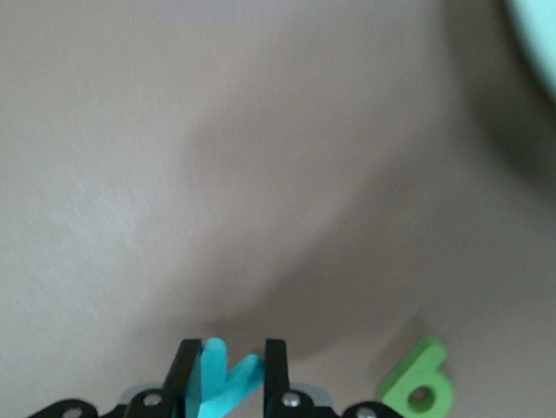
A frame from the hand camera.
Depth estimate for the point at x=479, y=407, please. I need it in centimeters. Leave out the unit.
18.1
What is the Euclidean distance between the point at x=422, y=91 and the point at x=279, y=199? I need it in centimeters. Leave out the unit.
6.6
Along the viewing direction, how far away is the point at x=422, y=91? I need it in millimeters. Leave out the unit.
165
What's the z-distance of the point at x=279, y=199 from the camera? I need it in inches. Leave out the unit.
6.6
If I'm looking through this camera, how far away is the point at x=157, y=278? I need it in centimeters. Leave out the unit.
17.1
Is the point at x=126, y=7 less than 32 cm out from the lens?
Yes.
